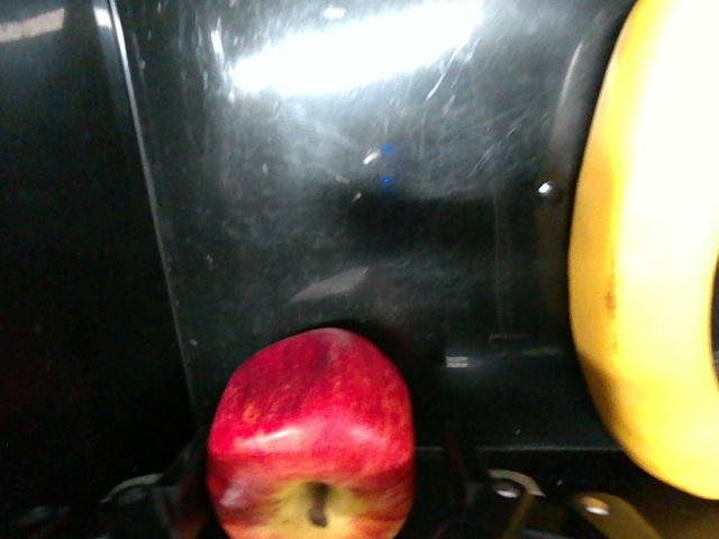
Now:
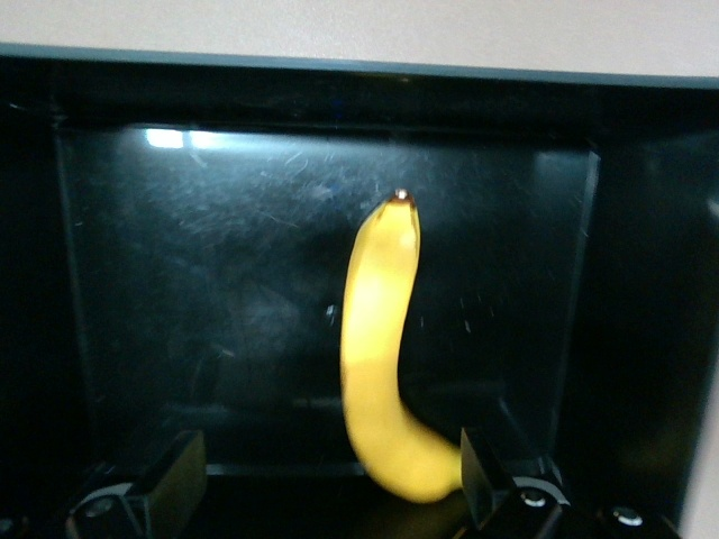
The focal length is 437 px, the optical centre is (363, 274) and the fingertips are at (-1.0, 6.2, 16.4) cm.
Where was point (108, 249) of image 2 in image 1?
[188, 104]
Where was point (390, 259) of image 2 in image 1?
out of view
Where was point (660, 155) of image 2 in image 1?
out of view
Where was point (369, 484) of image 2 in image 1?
[622, 463]
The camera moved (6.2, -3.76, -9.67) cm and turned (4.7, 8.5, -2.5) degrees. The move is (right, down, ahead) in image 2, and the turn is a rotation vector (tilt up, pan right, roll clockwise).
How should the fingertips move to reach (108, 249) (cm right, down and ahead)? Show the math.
In image 1: (188, 104)
Lens distortion: small
Corrected for the turn = (188, 104) rotated by (-4.7, -8.5, 2.5) degrees = (122, 124)
Parallax in y = 124 - 249 = -125 px
Pixels from centre = 124 - 274 = -150 px
Depth = (focal length × move down - pixels from centre × move ahead) / parallax = (437 × (-3.76) - (-150) × (-9.67)) / (-125) = (-1643.12 - 1450.5) / (-125) = -3093.62 / (-125) = 24.7 cm
Right of the camera = (x - centre x) × depth / focal length = (108 - 363) × 24.7 / 437 = -14.4 cm
Down from the camera = (y - centre y) × depth / focal length = (249 - 274) × 24.7 / 437 = -1.4 cm
From the fingertips = (right, down, depth) - fingertips = (-14.4, -1.4, 24.7) - (-1.0, 6.2, 16.4) = (-13.4, -7.6, 8.3) cm
Between the fingers? no
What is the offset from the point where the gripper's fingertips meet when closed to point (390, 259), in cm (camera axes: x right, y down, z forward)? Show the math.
In image 1: out of view, so can't triangulate
Depth ≈ 22.1 cm
Right of the camera = (x - centre x) × depth / focal length = (390 - 363) × 22.1 / 437 = 1.4 cm
Down from the camera = (y - centre y) × depth / focal length = (259 - 274) × 22.1 / 437 = -0.8 cm
From the fingertips = (right, down, depth) - fingertips = (1.4, -0.8, 22.1) - (-1.0, 6.2, 16.4) = (2.4, -7.0, 5.7) cm
Between the fingers? no
